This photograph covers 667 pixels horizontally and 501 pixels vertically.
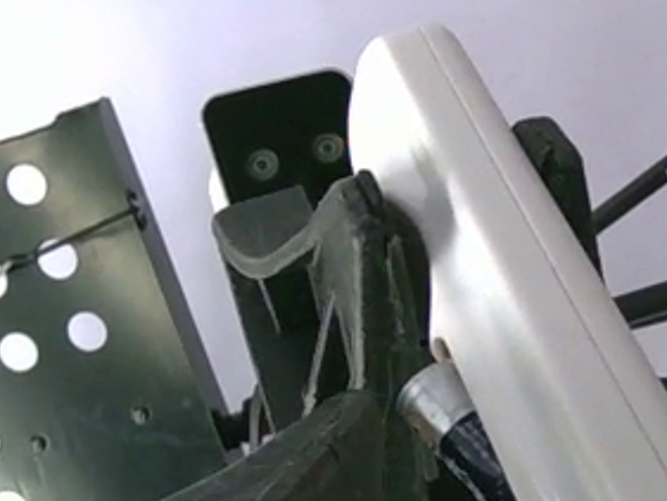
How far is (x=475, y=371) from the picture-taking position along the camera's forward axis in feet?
0.443

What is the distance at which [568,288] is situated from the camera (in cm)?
12.4

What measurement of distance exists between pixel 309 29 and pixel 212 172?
575mm

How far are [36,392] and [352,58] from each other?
351mm

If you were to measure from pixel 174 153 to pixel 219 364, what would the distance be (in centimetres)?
18.5

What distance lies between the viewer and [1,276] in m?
0.630

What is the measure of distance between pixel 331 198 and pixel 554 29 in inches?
27.02

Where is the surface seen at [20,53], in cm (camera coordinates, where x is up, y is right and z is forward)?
(15.2, -23.4, 89.8)

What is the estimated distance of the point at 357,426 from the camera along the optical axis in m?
0.134

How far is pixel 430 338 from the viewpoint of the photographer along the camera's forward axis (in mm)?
149

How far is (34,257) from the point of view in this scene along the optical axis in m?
0.620

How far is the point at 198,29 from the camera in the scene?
866mm

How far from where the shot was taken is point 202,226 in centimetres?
83.3

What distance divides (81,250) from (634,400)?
524 mm

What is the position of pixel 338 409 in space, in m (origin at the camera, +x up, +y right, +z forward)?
(-0.021, 0.001, 0.141)

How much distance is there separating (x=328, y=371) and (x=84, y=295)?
17.73 inches

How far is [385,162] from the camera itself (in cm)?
16.0

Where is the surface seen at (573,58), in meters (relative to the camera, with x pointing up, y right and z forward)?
(0.150, 0.185, 0.789)
